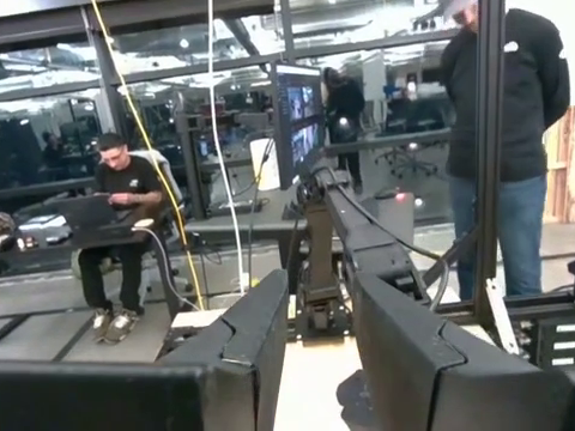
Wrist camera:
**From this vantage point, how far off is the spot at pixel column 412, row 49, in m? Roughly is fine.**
3.5 metres

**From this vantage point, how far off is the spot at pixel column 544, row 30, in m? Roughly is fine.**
1.3 metres

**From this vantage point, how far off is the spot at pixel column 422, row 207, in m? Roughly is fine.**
3.8 metres

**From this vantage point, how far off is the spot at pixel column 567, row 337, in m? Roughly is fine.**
0.9 metres

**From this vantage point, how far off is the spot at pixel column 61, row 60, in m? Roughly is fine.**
3.4 metres

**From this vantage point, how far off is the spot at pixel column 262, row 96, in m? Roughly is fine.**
3.5 metres

